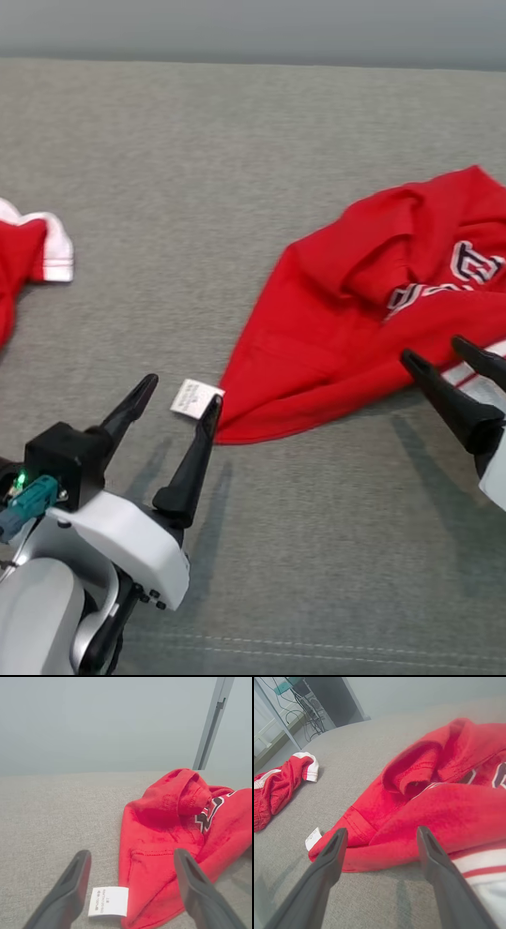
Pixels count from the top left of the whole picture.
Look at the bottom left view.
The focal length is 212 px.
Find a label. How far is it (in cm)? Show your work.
Position in the image: (107, 901)
Opposite edges: (107, 915), (108, 887)
Span in the image = sqrt((108 - 107)^2 + (915 - 887)^2) = 28 px
Physical span: about 2.3 cm
Distance = focal length * physical span / span in the image = 212 * 2.3 / 28 = 17.4 cm
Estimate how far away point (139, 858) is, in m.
0.201
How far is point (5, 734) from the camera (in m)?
0.573
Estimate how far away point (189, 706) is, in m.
0.687
